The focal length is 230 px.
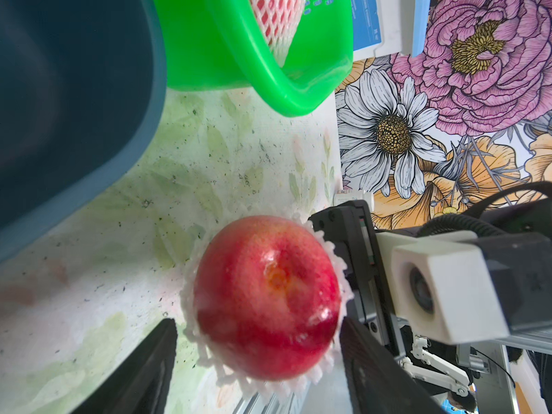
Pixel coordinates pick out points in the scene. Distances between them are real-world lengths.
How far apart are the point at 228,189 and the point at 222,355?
0.473 ft

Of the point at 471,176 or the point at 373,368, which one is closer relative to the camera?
the point at 373,368

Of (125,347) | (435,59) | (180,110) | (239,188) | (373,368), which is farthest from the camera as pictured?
(435,59)

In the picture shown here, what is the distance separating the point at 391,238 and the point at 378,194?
59.9 centimetres

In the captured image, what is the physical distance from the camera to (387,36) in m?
0.413

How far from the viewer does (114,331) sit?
4.81 inches

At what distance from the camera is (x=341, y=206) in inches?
6.95

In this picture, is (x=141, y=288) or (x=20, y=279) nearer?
(x=20, y=279)

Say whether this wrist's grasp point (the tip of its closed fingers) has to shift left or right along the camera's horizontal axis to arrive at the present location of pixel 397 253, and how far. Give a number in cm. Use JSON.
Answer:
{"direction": "right", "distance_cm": 6.3}

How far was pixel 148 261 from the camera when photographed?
0.462ft

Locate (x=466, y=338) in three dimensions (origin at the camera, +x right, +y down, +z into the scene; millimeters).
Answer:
(67, 44, 88)

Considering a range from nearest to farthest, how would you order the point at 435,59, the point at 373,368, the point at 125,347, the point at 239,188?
1. the point at 373,368
2. the point at 125,347
3. the point at 239,188
4. the point at 435,59

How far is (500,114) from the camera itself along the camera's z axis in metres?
0.550

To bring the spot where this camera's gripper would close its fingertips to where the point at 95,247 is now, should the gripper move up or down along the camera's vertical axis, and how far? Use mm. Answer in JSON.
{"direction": "up", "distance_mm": 28}

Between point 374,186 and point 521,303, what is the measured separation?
651mm

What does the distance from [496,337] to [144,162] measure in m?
0.182

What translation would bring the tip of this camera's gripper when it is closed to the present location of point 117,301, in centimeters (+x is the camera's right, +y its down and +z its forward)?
(-8.2, 0.1, 2.7)

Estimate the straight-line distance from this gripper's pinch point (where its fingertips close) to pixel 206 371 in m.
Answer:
0.123

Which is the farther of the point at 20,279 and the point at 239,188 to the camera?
the point at 239,188

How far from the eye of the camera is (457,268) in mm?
91

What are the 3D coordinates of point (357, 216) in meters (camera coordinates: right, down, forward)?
(0.058, 0.006, 0.172)

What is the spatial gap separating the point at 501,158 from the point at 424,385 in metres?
1.072

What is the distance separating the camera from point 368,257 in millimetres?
169

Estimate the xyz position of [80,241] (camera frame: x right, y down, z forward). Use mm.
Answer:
(-97, 16, 109)

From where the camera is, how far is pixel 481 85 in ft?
1.809

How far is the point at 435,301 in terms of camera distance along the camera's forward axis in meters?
0.092

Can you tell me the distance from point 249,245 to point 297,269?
2.1cm
